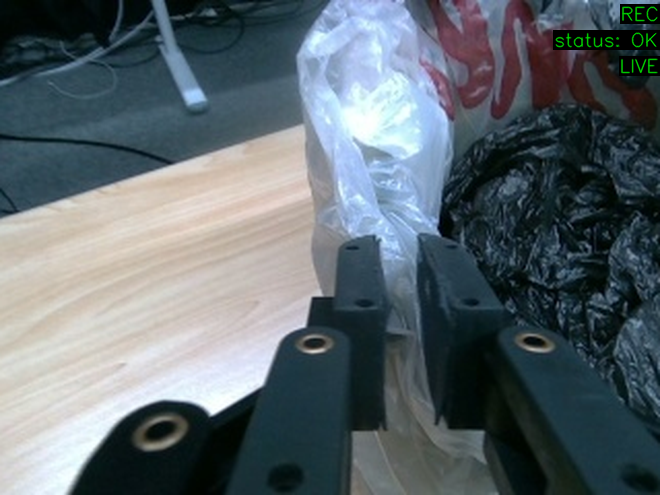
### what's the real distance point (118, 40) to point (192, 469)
Around 2.03 m.

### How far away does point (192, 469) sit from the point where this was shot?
Around 0.05 m.

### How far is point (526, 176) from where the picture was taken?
Around 0.20 m.

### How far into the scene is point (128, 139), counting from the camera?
Around 1.44 m.

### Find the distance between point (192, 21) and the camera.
Around 1.87 m.

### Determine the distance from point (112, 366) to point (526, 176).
Around 0.28 m.

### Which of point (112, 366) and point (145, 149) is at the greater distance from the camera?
Point (145, 149).

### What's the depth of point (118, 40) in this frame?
Around 1.74 m.

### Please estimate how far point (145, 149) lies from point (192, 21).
Around 0.78 m.

